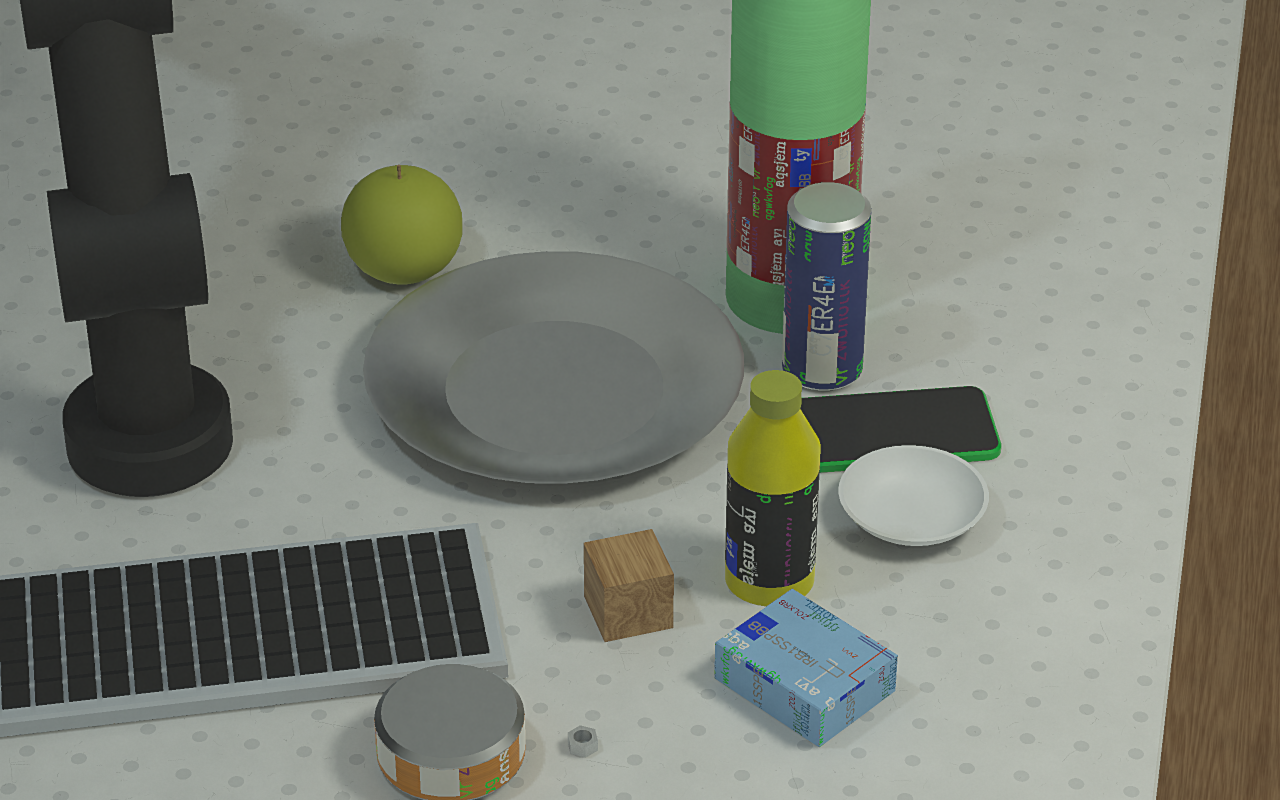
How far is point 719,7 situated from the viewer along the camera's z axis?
2.548 m

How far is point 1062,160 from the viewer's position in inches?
93.91

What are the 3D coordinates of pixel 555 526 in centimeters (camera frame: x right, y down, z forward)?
(-5.2, 7.8, 206.7)

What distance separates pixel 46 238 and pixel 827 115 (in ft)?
1.856

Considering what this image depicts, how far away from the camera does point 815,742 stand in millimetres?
1913

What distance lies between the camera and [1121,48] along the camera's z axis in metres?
2.503

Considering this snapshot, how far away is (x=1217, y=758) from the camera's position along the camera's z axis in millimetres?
3191

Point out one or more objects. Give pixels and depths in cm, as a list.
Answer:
- can (450, 733): 187.2 cm
- cube (628, 585): 196.2 cm

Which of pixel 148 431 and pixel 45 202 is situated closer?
pixel 148 431

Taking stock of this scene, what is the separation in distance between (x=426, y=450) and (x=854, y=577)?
281mm

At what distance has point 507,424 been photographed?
2140 millimetres

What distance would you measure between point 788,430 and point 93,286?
42.4 cm

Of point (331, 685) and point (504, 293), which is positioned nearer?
point (331, 685)

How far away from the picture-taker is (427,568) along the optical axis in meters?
2.010

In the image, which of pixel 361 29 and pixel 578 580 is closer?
pixel 578 580

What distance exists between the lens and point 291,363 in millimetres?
2197

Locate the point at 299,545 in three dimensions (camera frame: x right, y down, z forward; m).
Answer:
(-0.207, 0.088, 2.031)

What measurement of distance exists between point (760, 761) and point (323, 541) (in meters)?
0.315
